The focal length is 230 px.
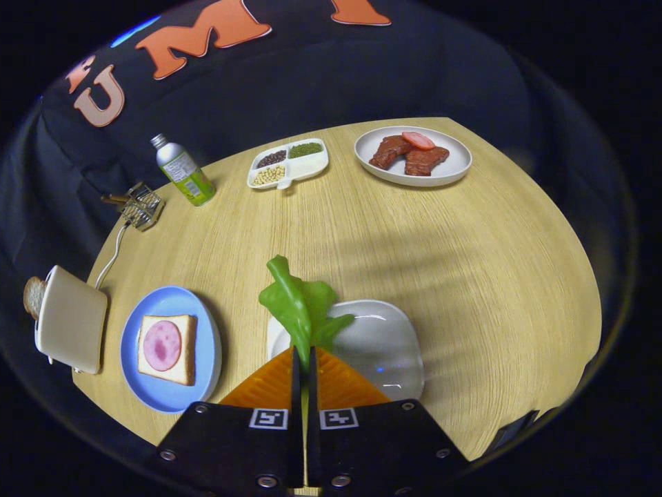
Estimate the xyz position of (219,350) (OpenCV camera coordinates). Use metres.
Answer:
(-0.116, 0.125, 0.197)

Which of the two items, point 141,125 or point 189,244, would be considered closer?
point 189,244

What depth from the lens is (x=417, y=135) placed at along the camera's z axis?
0.317 meters

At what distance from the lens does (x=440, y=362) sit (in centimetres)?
17.0

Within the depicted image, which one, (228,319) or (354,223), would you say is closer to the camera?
(228,319)

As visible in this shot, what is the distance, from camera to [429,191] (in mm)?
304

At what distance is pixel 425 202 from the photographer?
0.967 feet

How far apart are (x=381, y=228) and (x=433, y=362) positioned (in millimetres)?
188

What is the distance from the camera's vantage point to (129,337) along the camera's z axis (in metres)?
0.212

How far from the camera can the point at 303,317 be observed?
0.151 meters

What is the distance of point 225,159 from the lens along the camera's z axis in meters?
0.554

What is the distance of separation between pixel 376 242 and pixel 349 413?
0.744ft

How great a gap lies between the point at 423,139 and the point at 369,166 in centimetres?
12.0

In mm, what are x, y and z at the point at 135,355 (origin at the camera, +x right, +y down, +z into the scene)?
(-287, 182, 204)

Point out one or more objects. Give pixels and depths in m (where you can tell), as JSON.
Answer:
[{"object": "leafy greens", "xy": [300, 304]}, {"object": "blue plate", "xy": [206, 331]}, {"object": "ham-topped bread", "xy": [167, 349], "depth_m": 0.196}, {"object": "white tray", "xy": [388, 346], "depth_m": 0.180}]

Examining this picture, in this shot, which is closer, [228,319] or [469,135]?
[228,319]

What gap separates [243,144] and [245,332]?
2.074 ft

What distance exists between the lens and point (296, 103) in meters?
0.487
